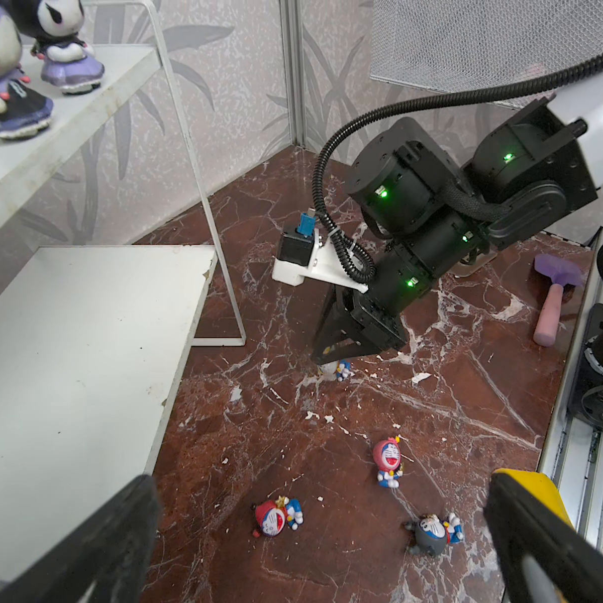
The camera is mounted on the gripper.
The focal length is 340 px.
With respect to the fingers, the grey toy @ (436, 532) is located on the right.
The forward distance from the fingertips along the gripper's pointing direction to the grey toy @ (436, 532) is 12.8 centimeters.
